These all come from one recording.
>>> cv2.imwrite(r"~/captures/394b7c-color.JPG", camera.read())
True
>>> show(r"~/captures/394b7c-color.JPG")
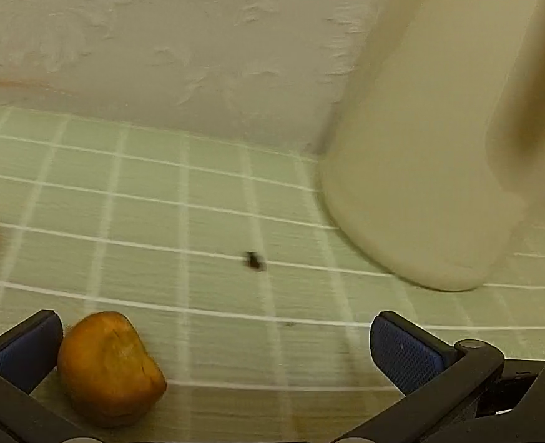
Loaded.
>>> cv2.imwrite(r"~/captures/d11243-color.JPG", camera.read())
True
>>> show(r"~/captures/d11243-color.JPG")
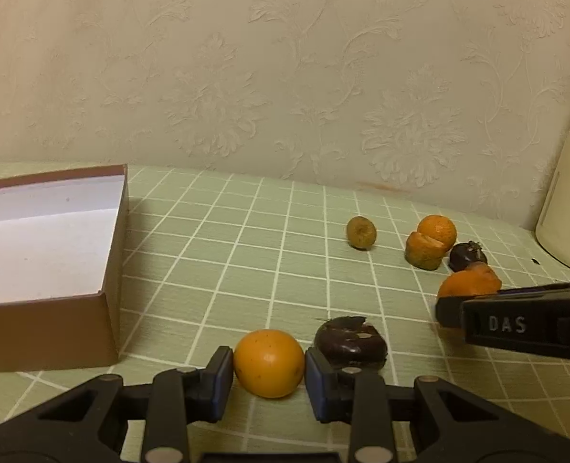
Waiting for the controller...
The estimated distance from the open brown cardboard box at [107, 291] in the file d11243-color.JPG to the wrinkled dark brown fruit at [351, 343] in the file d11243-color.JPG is 12.3 cm.
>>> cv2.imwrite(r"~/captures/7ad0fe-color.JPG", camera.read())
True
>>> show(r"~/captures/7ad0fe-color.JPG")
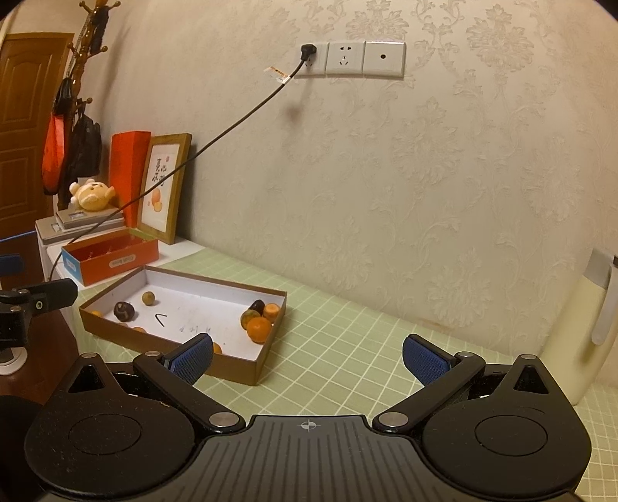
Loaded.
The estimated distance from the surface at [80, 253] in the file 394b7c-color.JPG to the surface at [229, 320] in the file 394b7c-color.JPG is 7.0 cm.
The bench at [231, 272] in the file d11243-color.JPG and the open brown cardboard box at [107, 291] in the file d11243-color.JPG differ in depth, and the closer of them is the open brown cardboard box.
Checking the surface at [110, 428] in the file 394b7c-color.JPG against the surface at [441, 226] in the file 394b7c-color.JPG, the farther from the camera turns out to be the surface at [441, 226] in the file 394b7c-color.JPG.
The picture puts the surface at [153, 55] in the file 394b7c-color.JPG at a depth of 28.1 cm.
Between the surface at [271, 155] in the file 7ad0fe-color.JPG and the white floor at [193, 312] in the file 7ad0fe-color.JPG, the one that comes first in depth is the white floor at [193, 312] in the file 7ad0fe-color.JPG.
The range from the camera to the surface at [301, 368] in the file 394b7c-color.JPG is 18.3 cm.
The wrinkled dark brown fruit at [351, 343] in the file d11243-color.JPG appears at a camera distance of 17.1 cm.
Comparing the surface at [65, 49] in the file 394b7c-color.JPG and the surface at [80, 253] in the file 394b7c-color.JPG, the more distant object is the surface at [65, 49] in the file 394b7c-color.JPG.
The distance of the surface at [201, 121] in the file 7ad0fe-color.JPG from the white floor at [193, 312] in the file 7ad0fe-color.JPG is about 60.2 cm.
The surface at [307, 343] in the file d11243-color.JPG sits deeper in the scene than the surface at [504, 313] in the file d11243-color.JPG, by 7.9 cm.
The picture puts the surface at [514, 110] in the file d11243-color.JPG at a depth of 40.2 cm.
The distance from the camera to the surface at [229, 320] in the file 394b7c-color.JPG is 19.0 cm.
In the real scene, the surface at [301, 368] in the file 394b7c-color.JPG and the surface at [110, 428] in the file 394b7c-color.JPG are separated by 8.4 cm, point to point.
